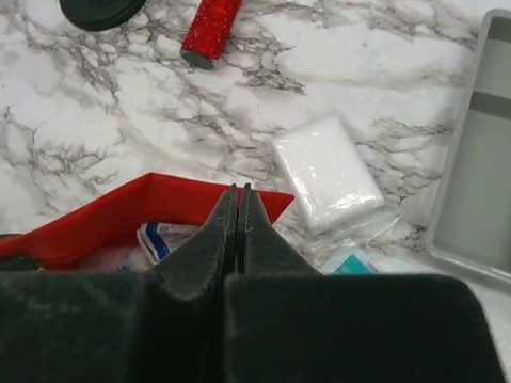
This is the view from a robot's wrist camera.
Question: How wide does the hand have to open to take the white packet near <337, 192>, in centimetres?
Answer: Approximately 6.4 cm.

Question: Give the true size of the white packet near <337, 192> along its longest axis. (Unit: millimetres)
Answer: Around 94 mm long.

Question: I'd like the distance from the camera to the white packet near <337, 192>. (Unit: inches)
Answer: Close to 13.9 in.

